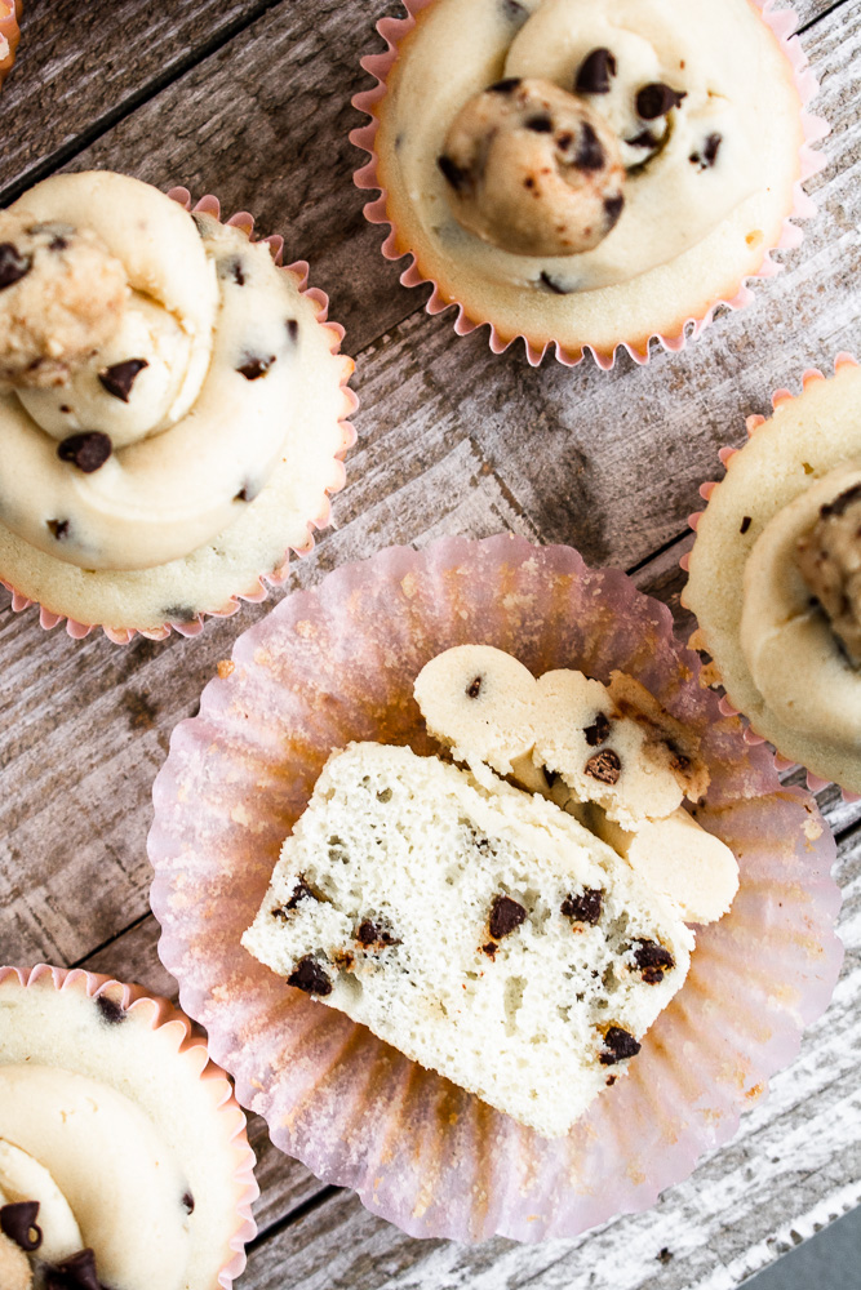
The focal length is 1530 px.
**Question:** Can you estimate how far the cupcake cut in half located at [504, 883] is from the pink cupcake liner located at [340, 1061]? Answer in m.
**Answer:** 0.041

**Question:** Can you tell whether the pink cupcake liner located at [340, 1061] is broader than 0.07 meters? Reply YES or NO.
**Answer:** YES

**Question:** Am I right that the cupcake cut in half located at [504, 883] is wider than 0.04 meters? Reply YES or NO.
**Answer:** YES

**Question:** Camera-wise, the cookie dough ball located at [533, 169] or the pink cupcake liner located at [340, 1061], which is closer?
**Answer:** cookie dough ball

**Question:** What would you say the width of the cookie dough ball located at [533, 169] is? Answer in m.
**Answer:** 0.025

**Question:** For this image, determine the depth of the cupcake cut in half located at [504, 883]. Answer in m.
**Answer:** 0.232

